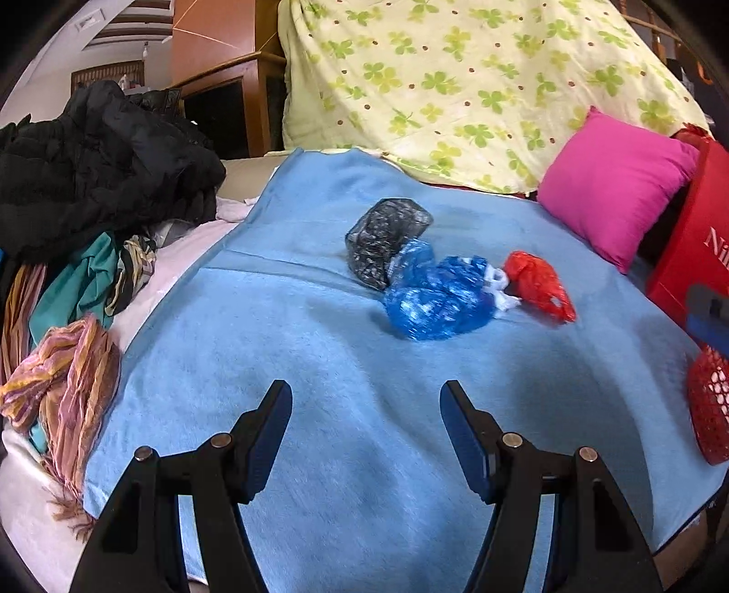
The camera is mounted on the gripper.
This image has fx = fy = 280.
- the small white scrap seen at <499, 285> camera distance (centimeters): 29.5
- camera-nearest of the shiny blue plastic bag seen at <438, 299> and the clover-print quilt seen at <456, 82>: shiny blue plastic bag
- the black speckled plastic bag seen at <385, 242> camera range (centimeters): 32.7
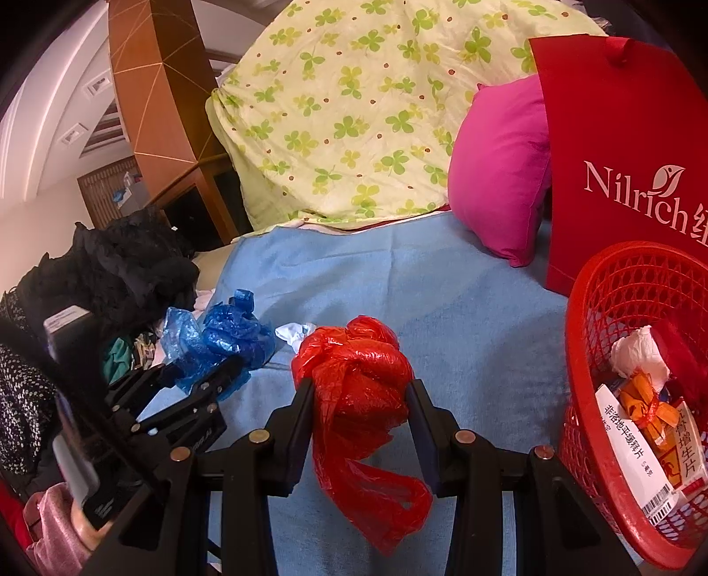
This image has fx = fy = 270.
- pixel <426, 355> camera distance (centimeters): 32.0
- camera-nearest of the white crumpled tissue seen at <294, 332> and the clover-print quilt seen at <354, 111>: white crumpled tissue
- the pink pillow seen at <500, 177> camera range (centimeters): 36.9
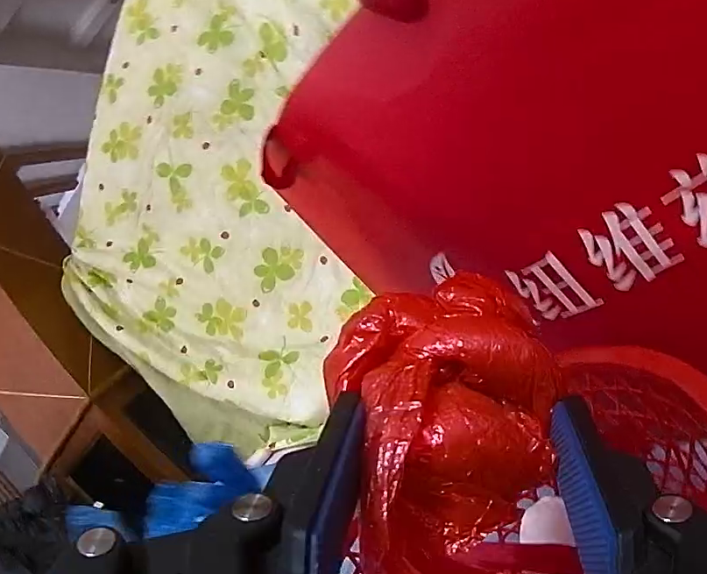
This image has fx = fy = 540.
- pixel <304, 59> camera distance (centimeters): 91.8
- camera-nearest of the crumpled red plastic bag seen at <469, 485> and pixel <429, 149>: crumpled red plastic bag seen at <469, 485>
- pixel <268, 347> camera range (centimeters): 129.7
